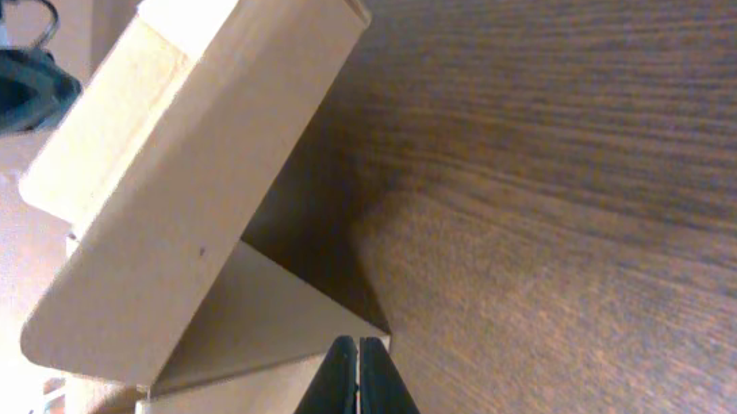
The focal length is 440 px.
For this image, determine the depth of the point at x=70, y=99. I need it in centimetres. 33.2 cm
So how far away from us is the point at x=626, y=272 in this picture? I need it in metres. 0.120 m
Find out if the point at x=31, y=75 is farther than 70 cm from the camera no
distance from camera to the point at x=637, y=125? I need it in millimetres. 117 mm
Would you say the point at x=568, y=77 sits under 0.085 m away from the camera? no
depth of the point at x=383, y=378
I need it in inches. 2.9 in
